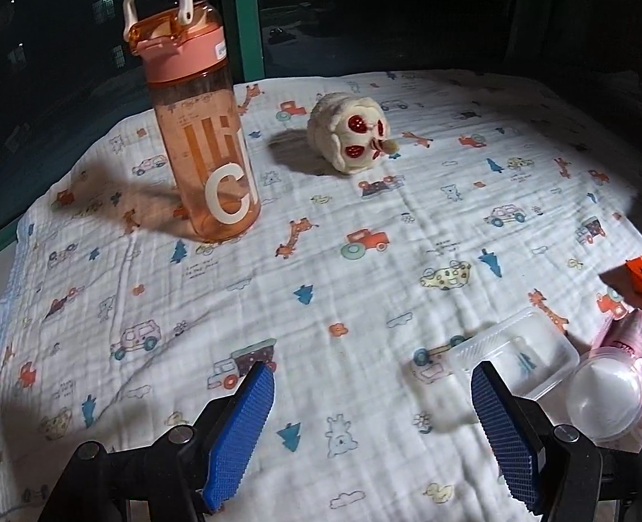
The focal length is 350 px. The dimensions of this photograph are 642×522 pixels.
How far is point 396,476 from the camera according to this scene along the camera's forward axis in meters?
0.176

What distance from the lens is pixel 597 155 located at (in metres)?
0.403

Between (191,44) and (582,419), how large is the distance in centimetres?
36.1

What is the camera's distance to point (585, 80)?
509 mm

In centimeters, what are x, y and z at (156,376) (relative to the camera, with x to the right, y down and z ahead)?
(-13.0, 8.5, 23.3)

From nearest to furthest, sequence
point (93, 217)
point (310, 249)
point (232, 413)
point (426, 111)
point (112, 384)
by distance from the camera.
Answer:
point (232, 413), point (112, 384), point (310, 249), point (93, 217), point (426, 111)

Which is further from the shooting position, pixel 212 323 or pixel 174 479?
pixel 212 323

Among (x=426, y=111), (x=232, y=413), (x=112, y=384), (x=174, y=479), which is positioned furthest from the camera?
(x=426, y=111)

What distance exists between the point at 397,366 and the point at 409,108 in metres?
0.428

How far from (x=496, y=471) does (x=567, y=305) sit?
6.29 inches

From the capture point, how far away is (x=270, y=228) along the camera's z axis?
0.331 metres

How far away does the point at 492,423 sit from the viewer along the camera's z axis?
87mm

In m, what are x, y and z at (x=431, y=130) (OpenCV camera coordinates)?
(0.152, -0.189, 0.447)

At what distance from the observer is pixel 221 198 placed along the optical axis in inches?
11.30

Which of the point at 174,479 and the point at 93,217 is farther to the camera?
the point at 93,217

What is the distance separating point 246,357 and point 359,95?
1.449 feet

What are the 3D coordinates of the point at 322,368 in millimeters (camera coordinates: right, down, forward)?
(0, 75, 231)

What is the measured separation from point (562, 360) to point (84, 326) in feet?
1.375

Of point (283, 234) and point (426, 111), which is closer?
point (283, 234)

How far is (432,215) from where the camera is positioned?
1.065 feet

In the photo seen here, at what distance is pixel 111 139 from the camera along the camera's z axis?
408 millimetres

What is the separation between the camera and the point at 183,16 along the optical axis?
16.5 cm

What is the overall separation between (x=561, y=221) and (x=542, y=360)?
0.594 feet
